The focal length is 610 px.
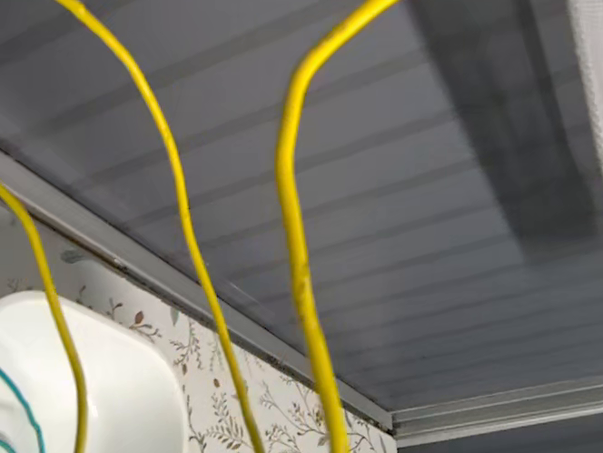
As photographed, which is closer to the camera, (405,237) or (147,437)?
(147,437)

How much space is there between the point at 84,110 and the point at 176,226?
14.1cm

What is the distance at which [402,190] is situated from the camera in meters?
0.470

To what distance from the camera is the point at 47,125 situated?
1.360ft

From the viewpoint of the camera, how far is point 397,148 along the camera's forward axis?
0.428 m

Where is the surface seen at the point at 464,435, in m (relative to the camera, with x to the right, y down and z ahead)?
(0.244, 0.283, 0.912)

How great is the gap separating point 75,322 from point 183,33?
0.524ft

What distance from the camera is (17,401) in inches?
13.89

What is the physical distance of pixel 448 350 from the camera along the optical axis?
0.741 m

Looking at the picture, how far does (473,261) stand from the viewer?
1.839 feet

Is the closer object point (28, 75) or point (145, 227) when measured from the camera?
point (28, 75)

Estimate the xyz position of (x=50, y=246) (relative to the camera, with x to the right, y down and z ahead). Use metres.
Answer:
(-0.165, 0.011, 0.425)

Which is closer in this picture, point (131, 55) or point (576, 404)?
point (131, 55)

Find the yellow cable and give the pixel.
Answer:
(295, 229)

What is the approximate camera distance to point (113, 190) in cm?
47.5

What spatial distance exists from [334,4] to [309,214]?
0.668 feet

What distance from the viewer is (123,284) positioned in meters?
0.476

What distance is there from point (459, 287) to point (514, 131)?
229mm
